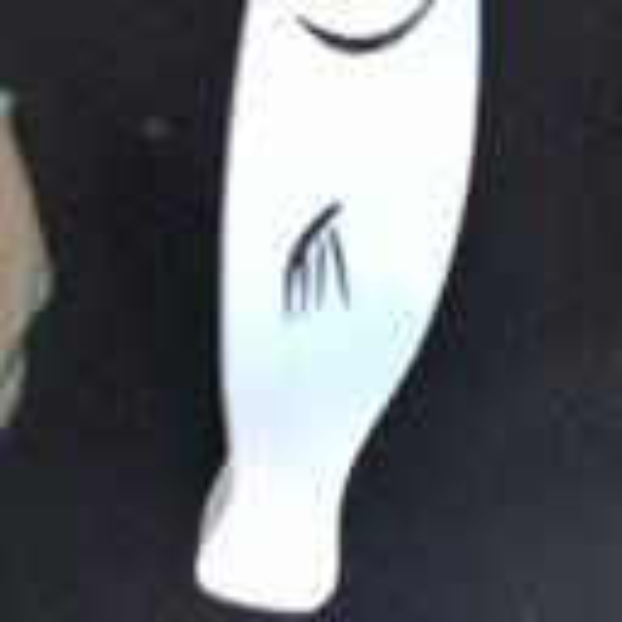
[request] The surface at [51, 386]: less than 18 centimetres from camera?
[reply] yep
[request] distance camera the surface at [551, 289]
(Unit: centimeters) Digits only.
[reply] 10.2
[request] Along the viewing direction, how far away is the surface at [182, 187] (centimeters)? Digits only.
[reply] 9.3
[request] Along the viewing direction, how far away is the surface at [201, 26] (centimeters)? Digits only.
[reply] 8.4
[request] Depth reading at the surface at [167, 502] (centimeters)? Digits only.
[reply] 12.1
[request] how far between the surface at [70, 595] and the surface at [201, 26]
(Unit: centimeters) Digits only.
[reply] 9.8
